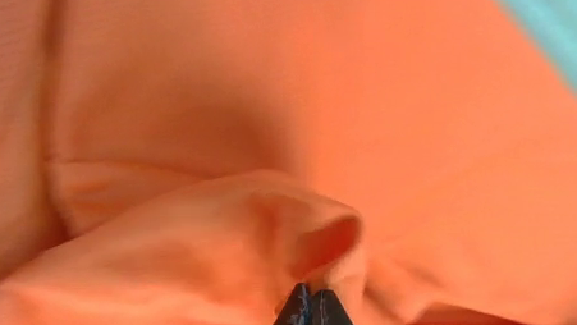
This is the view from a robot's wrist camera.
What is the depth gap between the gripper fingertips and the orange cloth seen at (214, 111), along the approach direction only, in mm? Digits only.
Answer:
43
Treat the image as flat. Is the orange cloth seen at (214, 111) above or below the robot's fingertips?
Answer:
above
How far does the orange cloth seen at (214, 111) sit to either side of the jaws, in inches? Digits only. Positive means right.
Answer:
-1.2
